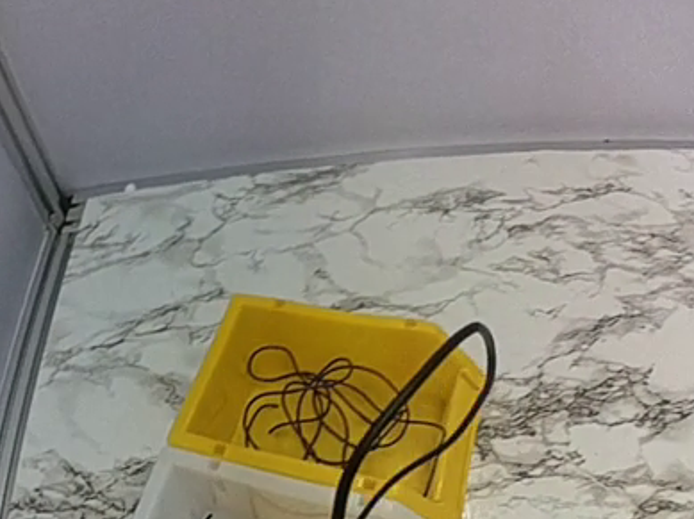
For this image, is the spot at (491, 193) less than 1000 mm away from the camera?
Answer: yes
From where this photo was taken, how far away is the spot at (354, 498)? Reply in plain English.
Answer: The camera is 304 mm from the spot at (354, 498).
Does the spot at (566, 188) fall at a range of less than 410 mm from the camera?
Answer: no
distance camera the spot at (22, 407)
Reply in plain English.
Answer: The depth is 460 mm.
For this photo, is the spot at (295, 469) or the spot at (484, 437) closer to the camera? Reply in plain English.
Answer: the spot at (295, 469)
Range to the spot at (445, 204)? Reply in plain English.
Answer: Approximately 574 mm.
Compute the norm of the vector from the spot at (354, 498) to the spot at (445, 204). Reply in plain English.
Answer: approx 336 mm
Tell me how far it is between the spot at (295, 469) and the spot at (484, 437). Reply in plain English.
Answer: About 156 mm, straight-line.
